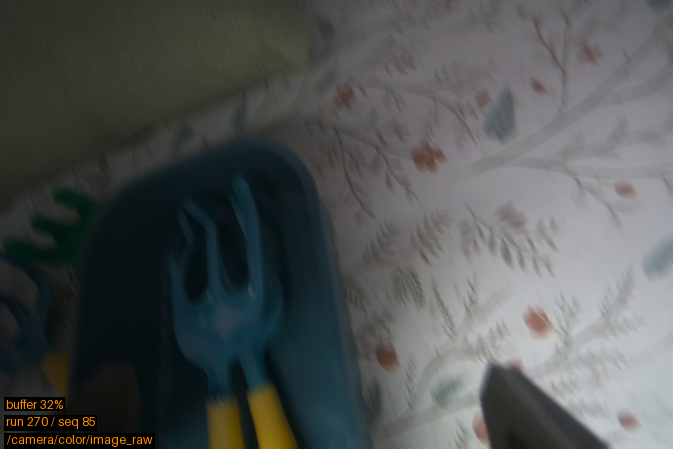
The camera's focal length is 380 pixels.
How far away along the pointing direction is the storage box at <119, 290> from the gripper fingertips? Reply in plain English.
Looks like 13.0 cm.
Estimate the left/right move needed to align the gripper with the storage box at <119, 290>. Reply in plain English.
That's 12.9 cm left.
